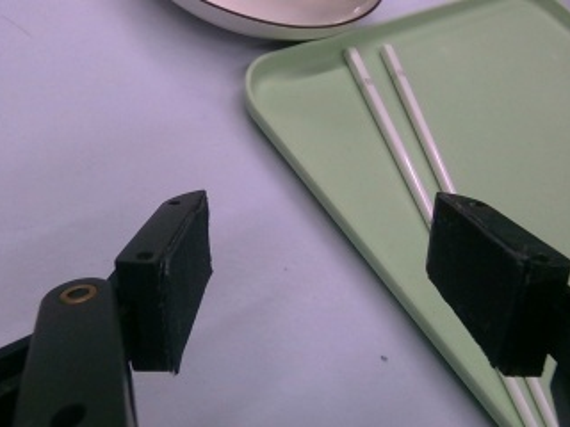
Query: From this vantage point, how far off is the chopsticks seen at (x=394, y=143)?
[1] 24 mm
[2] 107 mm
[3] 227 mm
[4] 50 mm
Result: 3
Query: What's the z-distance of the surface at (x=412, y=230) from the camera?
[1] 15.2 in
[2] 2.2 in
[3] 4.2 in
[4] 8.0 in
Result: 4
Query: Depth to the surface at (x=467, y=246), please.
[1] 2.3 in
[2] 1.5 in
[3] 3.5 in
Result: 3
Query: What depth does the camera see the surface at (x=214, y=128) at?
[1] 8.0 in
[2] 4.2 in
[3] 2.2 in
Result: 1
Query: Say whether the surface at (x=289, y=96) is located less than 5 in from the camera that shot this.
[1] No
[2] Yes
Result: 1
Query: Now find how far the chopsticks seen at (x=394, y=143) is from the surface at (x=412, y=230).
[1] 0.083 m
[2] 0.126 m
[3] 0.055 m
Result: 3
